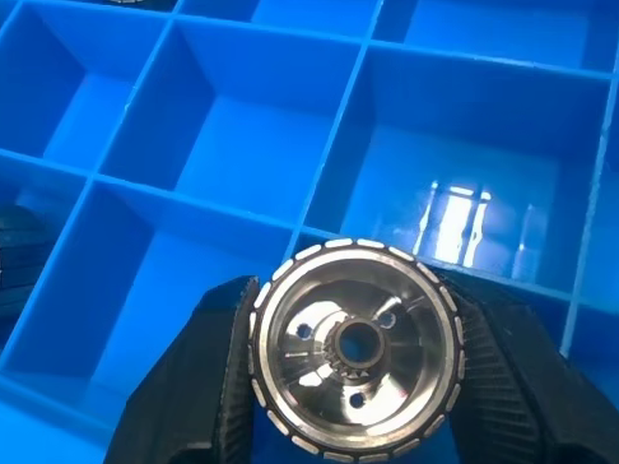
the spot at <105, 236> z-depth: 13.3 centimeters
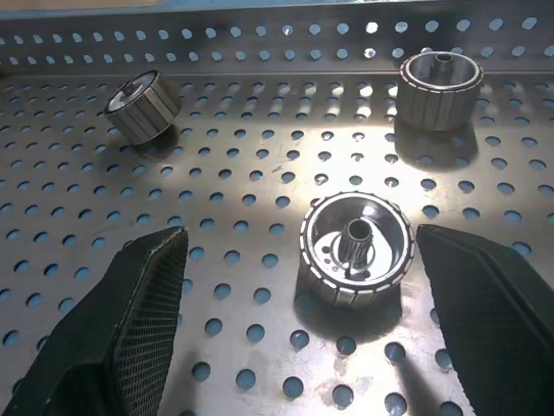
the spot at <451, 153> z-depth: 19.3 centimeters
